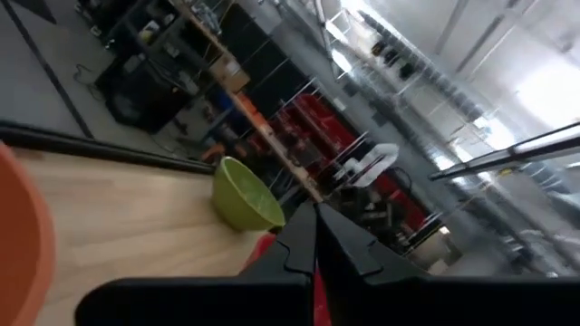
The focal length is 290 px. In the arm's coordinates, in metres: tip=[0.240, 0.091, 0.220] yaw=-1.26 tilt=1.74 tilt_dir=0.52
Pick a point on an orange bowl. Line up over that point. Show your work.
Orange bowl: pixel (27, 234)
Going straight down, the gripper lands: below the picture
Gap right in the picture ~ -0.087 m
Gap up in the picture ~ 0.053 m
Picture right, in the arm's axes = (cos(yaw), sin(yaw)) = (cos(-1.26), sin(-1.26)) = (0.306, -0.952)
Picture up, in the arm's axes = (-sin(yaw), cos(yaw)) = (0.952, 0.306)
Move = gap right * picture right + gap up * picture up = -0.087 * (0.306, -0.952) + 0.053 * (0.952, 0.306) = (0.024, 0.099) m
Goal = tip + move = (0.240, 0.091) + (0.024, 0.099) = (0.264, 0.190) m
Distance to move = sqrt(0.024**2 + 0.099**2) = 0.102 m
Already lined up (within 0.02 m)? 0.102 >= 0.02, so no
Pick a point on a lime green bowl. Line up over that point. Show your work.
Lime green bowl: pixel (246, 205)
Going straight down, the gripper lands: below the picture
Gap right in the picture ~ 0.003 m
Gap up in the picture ~ 0.430 m
Picture right, in the arm's axes = (cos(yaw), sin(yaw)) = (cos(-1.26), sin(-1.26)) = (0.306, -0.952)
Picture up, in the arm's axes = (-sin(yaw), cos(yaw)) = (0.952, 0.306)
Move = gap right * picture right + gap up * picture up = 0.003 * (0.306, -0.952) + 0.430 * (0.952, 0.306) = (0.410, 0.129) m
Goal = tip + move = (0.240, 0.091) + (0.410, 0.129) = (0.650, 0.220) m
Distance to move = sqrt(0.410**2 + 0.129**2) = 0.430 m
Already lined up (within 0.02 m)? 0.430 >= 0.02, so no
